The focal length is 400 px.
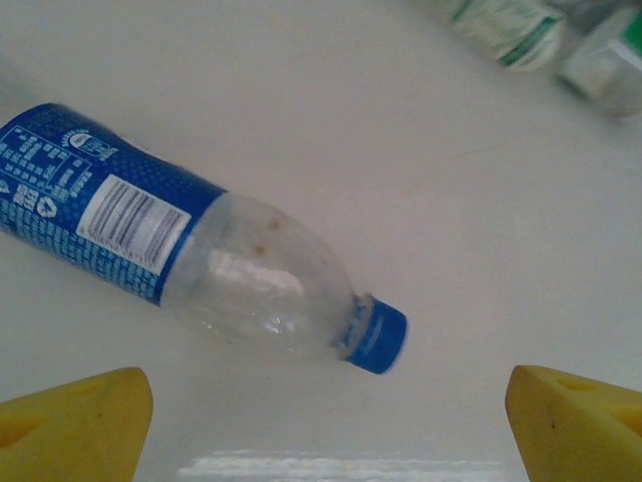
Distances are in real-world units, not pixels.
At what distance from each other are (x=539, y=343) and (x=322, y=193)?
0.476ft

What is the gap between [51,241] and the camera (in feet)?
0.44

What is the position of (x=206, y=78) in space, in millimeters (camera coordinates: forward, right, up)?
(207, -61, 85)

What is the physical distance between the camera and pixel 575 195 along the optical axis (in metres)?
0.23

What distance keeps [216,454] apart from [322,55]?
0.21 metres

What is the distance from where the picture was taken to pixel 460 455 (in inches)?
7.94

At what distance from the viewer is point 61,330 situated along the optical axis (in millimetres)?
182

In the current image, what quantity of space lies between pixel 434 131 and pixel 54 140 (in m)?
0.18

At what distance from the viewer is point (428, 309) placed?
0.21 m

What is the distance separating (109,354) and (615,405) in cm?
19.1

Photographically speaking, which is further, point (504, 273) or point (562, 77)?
point (562, 77)

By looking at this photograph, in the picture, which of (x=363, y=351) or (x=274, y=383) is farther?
(x=274, y=383)

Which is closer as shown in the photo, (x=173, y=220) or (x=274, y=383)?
(x=173, y=220)

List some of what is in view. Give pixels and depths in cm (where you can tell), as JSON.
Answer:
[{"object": "blue-labelled bottle", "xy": [191, 256]}, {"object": "table", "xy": [451, 201], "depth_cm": 21.9}]

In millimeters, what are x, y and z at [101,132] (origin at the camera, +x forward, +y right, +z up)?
(142, -80, 39)

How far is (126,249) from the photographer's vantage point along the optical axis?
133mm

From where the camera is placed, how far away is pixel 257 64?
212mm

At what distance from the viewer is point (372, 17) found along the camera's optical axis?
0.741 ft
